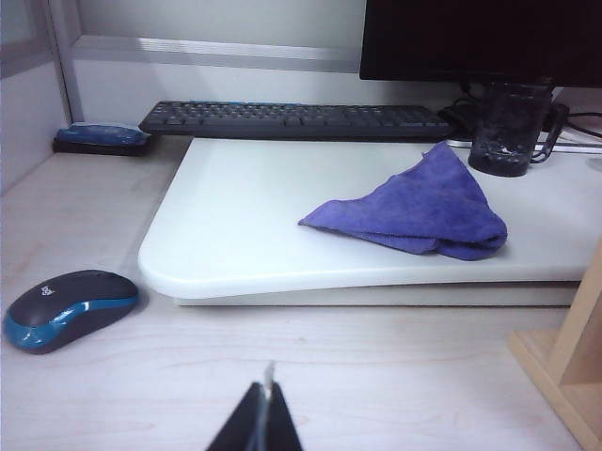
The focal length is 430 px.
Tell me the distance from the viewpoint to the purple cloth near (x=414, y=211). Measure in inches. 14.5 inches
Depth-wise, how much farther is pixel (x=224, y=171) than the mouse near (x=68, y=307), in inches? 7.3 inches
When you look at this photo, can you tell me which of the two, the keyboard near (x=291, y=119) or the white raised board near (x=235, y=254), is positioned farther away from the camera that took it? the keyboard
